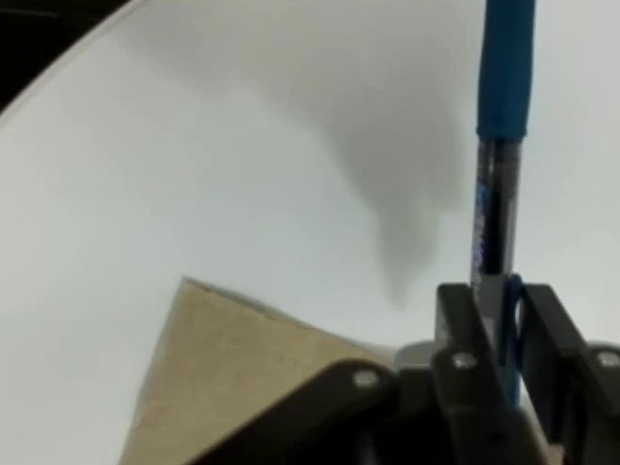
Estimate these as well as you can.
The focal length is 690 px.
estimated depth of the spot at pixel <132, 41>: 0.195 m
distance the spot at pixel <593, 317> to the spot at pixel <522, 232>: 0.035 m
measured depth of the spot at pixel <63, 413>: 0.221 m
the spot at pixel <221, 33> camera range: 0.192 m
